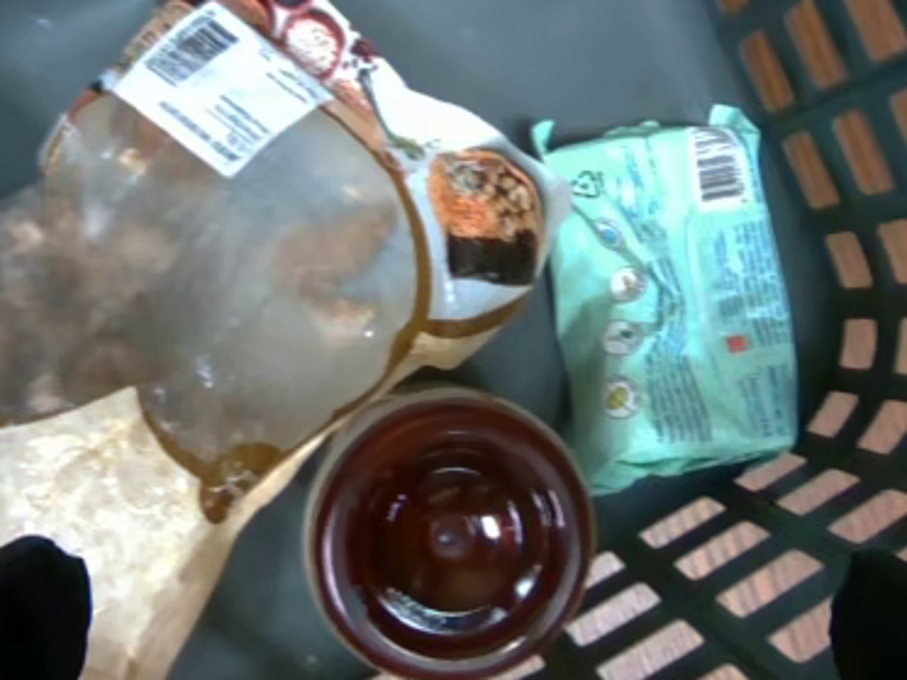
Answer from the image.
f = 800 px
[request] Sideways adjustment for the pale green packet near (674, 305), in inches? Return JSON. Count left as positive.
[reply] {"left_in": -2.7}
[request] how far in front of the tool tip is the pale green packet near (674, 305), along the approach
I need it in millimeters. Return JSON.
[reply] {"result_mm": 148}
